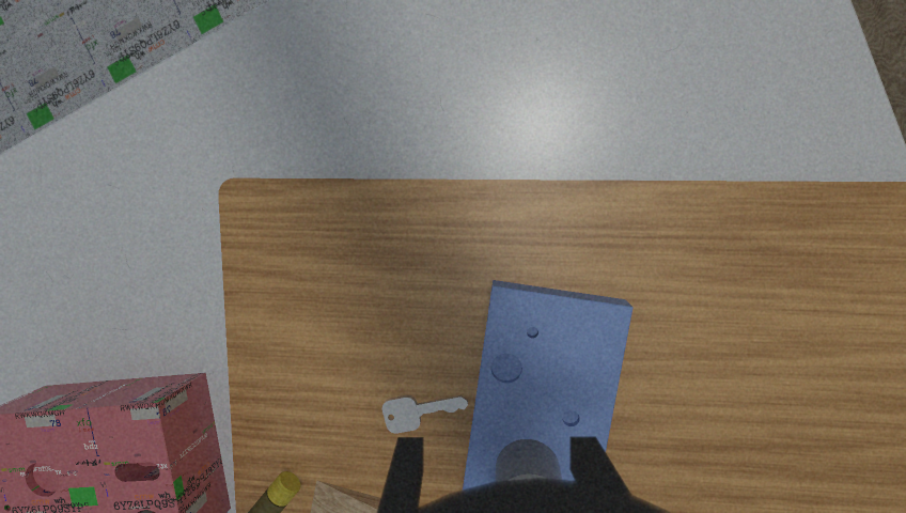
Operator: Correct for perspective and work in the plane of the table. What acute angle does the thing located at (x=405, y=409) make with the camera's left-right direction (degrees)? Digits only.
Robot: 14
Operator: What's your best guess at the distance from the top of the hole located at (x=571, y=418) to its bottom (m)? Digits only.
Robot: 0.004
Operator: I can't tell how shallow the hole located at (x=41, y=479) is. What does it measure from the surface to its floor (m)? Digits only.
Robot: 0.005
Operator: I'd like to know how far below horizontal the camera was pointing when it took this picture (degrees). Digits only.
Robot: 80
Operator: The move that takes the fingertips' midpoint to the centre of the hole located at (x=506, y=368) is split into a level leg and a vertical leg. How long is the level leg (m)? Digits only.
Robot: 0.026
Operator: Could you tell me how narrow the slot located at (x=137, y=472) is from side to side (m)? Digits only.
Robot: 0.011
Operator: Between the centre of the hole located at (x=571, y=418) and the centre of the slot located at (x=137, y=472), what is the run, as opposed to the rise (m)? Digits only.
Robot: 0.248
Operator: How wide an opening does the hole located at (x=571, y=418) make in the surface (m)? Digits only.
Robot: 0.010
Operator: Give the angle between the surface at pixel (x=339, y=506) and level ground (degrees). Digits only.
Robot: 15
